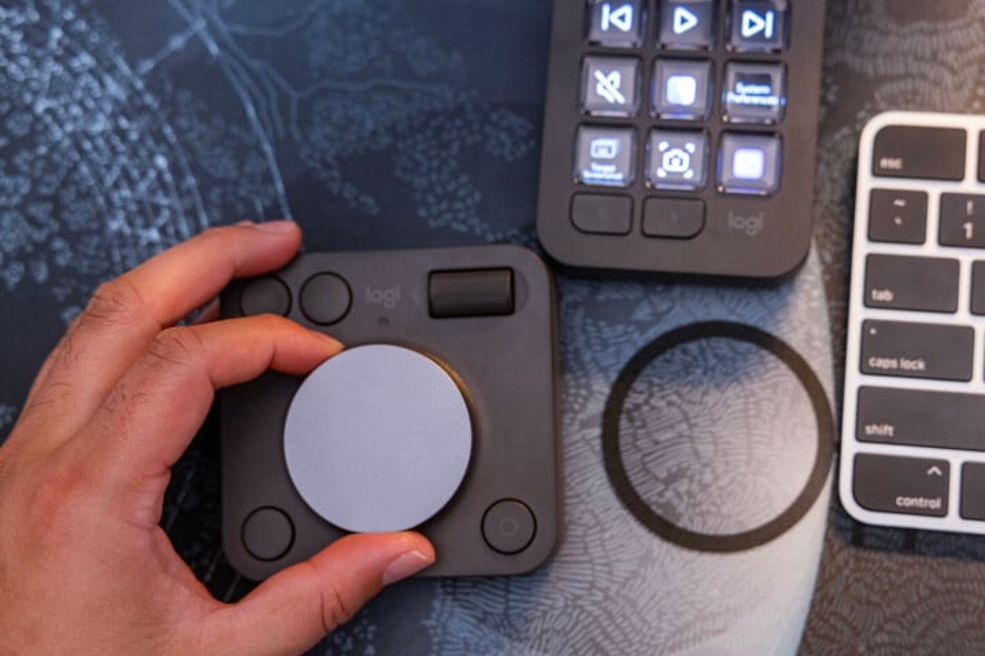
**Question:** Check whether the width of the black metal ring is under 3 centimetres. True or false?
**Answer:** False.

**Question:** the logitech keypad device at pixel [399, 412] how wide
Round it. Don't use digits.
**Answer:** Ten centimetres.

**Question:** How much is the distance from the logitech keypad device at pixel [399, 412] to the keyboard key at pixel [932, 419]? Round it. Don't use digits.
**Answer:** Fourteen centimetres.

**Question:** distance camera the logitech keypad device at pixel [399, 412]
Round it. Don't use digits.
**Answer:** Forty centimetres.

